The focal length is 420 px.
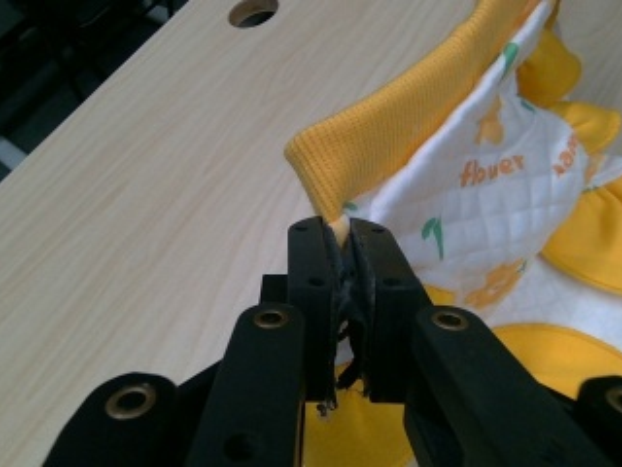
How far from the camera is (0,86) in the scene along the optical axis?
5.370 feet

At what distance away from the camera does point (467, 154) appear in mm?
136

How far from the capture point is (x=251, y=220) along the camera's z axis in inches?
10.81

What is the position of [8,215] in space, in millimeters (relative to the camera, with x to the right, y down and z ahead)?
(-239, -15, 326)

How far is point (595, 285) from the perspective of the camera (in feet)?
0.674

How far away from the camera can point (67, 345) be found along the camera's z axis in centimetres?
25.6

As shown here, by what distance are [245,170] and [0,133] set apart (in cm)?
161.7

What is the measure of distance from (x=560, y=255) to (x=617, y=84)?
136mm

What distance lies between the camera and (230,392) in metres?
0.055

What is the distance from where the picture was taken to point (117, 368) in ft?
0.793

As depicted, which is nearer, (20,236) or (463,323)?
(463,323)

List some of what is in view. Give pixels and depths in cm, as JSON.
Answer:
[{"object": "quilted garment", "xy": [514, 185], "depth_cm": 15.0}]

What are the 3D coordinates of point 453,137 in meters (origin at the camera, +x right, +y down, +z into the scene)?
(0.042, -0.029, 0.126)

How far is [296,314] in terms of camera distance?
72 millimetres

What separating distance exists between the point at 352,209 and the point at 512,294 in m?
0.137

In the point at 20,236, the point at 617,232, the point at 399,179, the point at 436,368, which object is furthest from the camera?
the point at 20,236

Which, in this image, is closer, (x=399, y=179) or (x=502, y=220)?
(x=399, y=179)

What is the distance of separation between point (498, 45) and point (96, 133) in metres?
0.328
